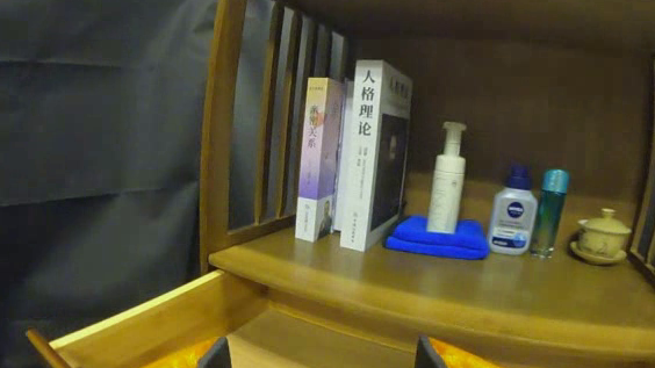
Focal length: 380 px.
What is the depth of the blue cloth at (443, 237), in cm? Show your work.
Real size ≈ 12.3 cm
Opposite edges: (392, 234), (486, 240)
Size in the image = sqrt((486 - 392)^2 + (240 - 234)^2) = 94 px
Depth = focal length * real size / size in the image = 380 * 12.3 / 94 = 49.7 cm
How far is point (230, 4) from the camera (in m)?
0.356
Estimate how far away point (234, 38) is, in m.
0.377
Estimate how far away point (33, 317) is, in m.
0.629
